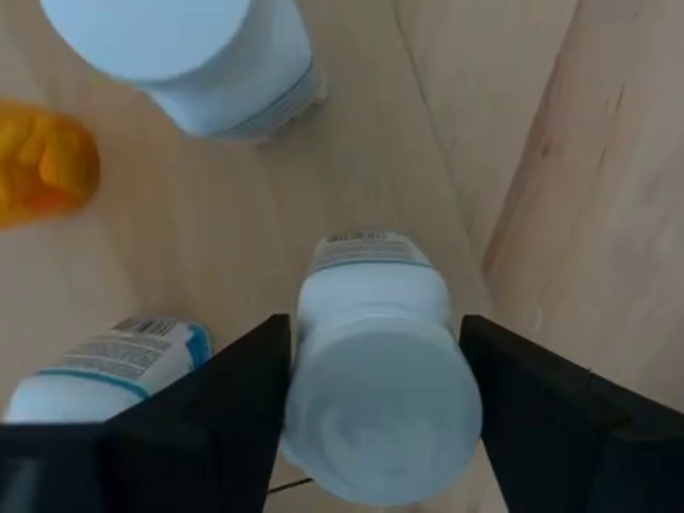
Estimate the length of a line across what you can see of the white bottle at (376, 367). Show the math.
True size ≈ 3.3 cm
Edges: (298, 358), (473, 380)
Size in the image = √((473 - 298)² + (380 - 358)²) = 176 px
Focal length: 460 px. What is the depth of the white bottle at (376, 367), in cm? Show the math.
Distance from the camera = focal length × true size / size in the image = 460 × 3.3 / 176 = 8.6 cm
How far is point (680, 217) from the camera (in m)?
0.204
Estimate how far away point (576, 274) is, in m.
0.211
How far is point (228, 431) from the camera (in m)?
0.062
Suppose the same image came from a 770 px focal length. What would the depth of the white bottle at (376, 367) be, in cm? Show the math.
Distance from the camera = focal length × true size / size in the image = 770 × 3.3 / 176 = 14.4 cm
